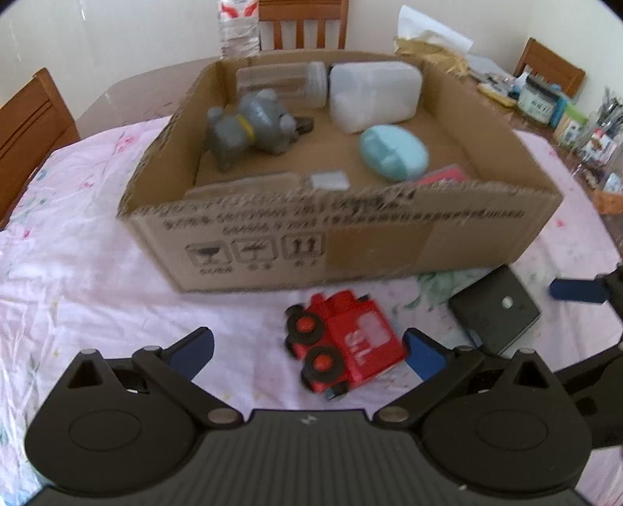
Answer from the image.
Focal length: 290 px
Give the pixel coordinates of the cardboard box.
(350, 241)
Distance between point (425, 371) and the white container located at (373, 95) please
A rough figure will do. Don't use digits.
twenty-two centimetres
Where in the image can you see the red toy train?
(342, 341)
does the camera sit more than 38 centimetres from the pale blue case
no
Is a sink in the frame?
no
